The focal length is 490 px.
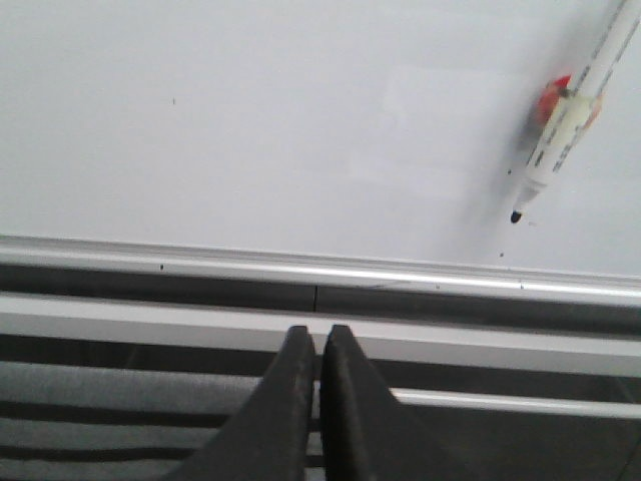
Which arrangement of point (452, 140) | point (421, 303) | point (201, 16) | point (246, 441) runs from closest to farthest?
point (246, 441) < point (201, 16) < point (452, 140) < point (421, 303)

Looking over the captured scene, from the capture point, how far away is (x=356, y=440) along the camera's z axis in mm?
70

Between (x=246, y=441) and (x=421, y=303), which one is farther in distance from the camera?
(x=421, y=303)

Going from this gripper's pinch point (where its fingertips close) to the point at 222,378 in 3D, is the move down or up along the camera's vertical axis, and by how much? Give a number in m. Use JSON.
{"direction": "down", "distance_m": 0.075}

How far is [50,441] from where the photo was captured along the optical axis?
14.29 inches

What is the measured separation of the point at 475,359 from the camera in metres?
0.323

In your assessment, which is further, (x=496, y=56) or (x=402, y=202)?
(x=402, y=202)

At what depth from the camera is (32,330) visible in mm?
319

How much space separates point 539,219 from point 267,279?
0.524 ft

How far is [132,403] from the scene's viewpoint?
0.348 metres

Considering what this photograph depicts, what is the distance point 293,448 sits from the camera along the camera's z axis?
0.067 metres

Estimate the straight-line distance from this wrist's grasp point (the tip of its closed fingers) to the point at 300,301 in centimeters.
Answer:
19.2

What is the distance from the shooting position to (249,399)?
0.081m

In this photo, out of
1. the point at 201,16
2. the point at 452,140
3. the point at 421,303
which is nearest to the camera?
the point at 201,16

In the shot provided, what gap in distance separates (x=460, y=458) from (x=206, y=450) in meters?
0.374

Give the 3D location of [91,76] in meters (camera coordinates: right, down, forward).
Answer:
(-0.112, -0.070, 0.244)

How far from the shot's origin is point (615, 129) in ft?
0.833

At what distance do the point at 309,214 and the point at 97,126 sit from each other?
0.120 metres

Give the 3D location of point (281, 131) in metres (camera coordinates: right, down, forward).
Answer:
(-0.020, -0.046, 0.255)

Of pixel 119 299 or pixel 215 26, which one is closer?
pixel 215 26

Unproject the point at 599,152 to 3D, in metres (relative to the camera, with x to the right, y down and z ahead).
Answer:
(0.145, -0.035, 0.259)

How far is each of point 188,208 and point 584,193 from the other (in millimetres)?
217

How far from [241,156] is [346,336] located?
17.4cm

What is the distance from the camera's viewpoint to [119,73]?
0.797 ft

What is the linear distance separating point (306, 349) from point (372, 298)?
210 mm

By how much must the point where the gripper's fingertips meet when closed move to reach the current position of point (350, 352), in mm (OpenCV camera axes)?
(6, -7, -20)

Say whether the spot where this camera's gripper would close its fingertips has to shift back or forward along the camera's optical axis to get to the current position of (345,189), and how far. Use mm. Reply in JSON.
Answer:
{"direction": "forward", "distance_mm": 154}
